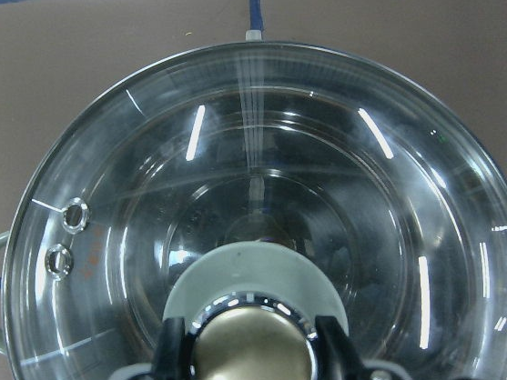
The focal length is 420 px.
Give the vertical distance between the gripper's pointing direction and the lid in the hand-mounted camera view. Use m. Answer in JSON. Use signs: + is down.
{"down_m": -0.074}
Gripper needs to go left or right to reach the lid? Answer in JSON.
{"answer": "right"}
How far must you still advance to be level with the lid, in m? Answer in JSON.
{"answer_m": 0.097}
